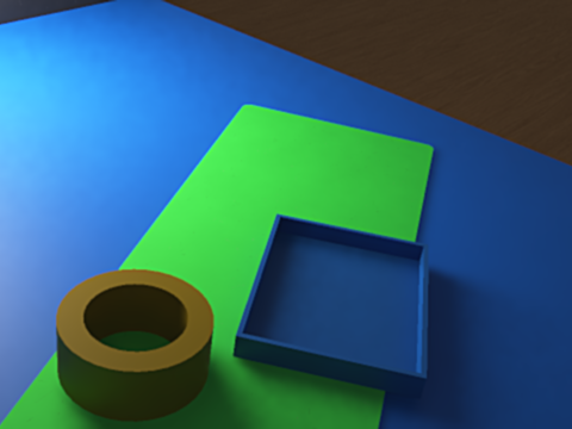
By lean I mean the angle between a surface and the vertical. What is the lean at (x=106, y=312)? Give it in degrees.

Approx. 0 deg.

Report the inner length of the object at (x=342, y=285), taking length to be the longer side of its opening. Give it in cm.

Approx. 17.8 cm.

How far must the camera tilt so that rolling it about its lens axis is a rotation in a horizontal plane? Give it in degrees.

Approx. 58 deg.

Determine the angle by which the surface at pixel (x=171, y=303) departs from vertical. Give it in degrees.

Approx. 0 deg.

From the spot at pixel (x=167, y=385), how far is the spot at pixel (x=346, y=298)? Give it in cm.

Approx. 21.0 cm.

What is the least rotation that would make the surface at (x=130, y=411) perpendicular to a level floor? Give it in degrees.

Approx. 0 deg.

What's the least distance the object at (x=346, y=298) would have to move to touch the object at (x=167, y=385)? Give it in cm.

Approx. 2.0 cm.

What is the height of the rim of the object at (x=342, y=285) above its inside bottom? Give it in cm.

Approx. 1.7 cm.

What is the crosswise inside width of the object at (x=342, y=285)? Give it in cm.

Approx. 13.9 cm.

